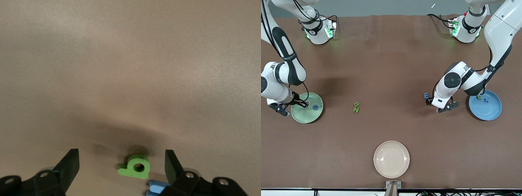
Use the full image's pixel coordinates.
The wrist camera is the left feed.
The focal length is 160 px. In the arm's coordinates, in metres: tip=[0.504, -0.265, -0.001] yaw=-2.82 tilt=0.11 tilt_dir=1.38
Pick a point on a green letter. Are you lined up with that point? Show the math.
Green letter: pixel (135, 167)
Going straight down, the gripper lands at: (122, 156)
Error right in the image ≈ 0.014 m
Error up in the image ≈ -0.011 m
Image right, in the arm's axes = (cos(yaw), sin(yaw)) = (cos(-2.82), sin(-2.82)) = (-0.949, -0.316)
Image up, in the arm's axes = (-sin(yaw), cos(yaw)) = (0.316, -0.949)
Move = error right × image right + error up × image up = 0.014 × (-0.949, -0.316) + (-0.011) × (0.316, -0.949) = (-0.017, 0.006) m
Goal = tip + move = (0.504, -0.265) + (-0.017, 0.006) = (0.487, -0.259) m
Length of the move = √((-0.017)² + 0.006²) = 0.018 m
Lined up (within 0.02 m)? 0.018 < 0.02, so yes
